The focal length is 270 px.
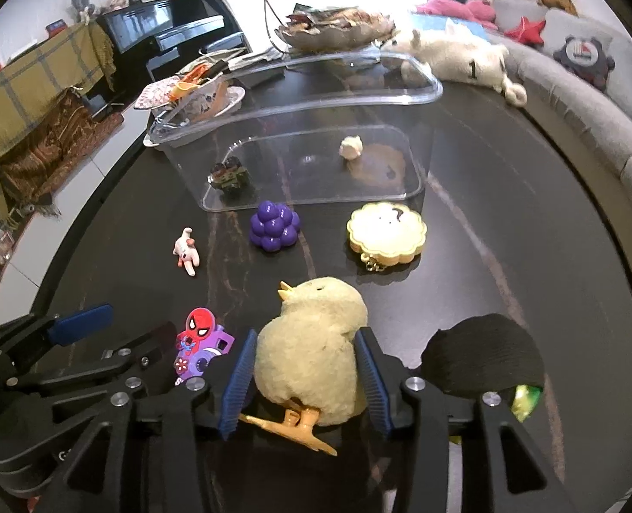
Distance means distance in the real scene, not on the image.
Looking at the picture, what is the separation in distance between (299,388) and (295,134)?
6.03 inches

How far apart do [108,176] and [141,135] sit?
36.1 cm

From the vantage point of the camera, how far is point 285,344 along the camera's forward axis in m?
0.10

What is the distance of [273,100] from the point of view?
0.28m

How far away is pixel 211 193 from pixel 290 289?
5.73 inches

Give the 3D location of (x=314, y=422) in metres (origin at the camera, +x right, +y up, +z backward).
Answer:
(0.000, -0.068, -0.094)

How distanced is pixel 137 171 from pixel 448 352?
19.05 inches

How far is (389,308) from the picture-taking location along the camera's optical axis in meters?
0.16

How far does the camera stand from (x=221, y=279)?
0.646 ft

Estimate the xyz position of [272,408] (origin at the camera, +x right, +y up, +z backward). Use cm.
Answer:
(-2.5, -8.9, -13.5)

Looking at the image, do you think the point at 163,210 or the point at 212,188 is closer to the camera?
the point at 212,188

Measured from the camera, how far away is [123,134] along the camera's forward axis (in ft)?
3.48

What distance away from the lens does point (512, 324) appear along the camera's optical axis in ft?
0.28

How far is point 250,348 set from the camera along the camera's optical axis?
101 mm

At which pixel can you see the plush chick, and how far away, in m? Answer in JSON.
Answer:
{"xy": [313, 348], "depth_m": 0.099}

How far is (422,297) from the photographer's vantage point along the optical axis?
0.16 meters

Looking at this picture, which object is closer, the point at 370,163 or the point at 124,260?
the point at 370,163

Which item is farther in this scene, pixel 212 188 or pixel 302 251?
pixel 212 188
